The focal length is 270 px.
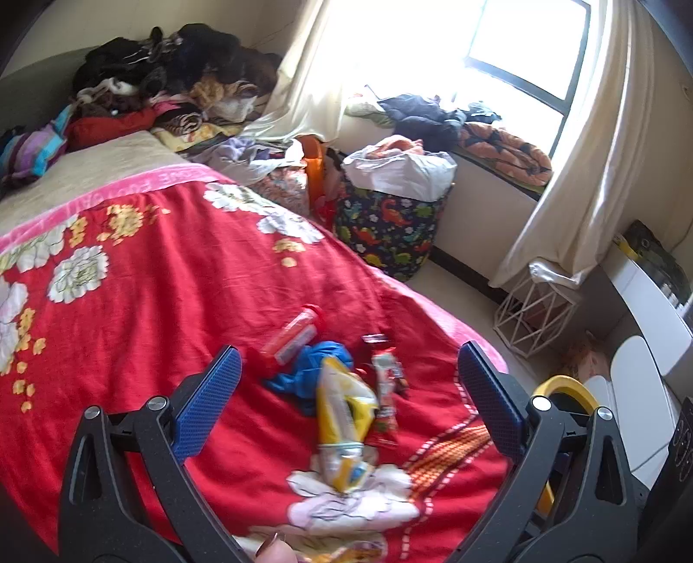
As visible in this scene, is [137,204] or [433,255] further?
[433,255]

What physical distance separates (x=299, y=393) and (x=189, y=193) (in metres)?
0.428

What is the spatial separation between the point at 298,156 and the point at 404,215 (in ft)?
2.204

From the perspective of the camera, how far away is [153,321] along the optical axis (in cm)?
21.0

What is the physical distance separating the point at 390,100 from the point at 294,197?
88.3 cm

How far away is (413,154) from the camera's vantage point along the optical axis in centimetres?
101.9

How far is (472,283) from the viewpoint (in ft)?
4.800

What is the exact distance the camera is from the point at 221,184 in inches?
19.88

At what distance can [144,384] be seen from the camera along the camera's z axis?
157 millimetres

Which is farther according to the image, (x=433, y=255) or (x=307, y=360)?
(x=433, y=255)

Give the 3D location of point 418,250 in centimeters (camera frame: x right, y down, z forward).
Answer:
(34.1, -11.5, 123.0)

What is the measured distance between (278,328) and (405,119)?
1.429m

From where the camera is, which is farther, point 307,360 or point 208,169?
point 208,169

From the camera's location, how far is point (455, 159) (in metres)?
1.251

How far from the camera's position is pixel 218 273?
294mm

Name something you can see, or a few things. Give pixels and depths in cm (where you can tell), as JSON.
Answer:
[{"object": "yellow snack bag", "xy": [344, 416], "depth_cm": 19.3}, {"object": "red flowered blanket", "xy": [142, 303], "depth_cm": 22.2}, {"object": "dinosaur-print bag", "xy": [390, 226], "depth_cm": 113.1}, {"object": "white wire stand", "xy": [536, 317]}, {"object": "red tube", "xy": [292, 335], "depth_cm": 24.1}, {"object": "yellow-rimmed bin", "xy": [562, 389]}]

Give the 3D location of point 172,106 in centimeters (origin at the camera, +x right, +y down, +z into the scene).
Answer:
(-94.7, -91.9, 100.2)

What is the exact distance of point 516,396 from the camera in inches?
2.76
